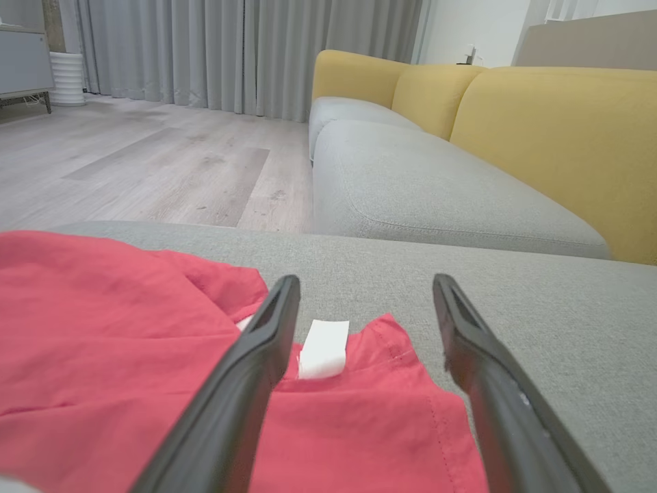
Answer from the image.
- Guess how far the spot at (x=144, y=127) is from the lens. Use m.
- 2.36 meters
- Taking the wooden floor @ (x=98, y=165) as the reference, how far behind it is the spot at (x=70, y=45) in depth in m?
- 1.40 meters
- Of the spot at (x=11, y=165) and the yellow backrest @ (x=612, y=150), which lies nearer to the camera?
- The yellow backrest @ (x=612, y=150)
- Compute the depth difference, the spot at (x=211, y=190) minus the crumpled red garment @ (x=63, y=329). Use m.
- 1.32 meters
